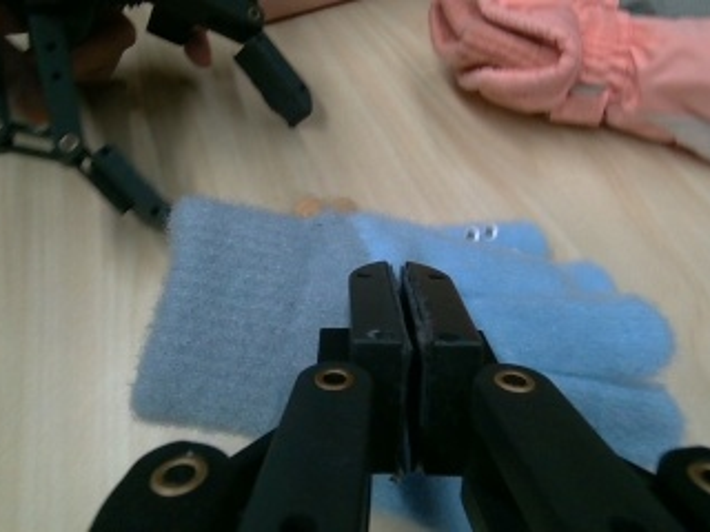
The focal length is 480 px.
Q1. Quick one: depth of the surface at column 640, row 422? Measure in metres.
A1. Approximately 0.118 m

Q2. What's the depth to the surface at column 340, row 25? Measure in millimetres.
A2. Approximately 285 mm

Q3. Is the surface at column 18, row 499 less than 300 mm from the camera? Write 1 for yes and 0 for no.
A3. 1

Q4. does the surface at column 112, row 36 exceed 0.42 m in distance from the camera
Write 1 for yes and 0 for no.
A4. 0

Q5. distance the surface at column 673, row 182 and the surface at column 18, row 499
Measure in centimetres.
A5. Approximately 26.7 cm

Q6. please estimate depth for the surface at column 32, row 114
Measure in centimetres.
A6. Approximately 17.7 cm

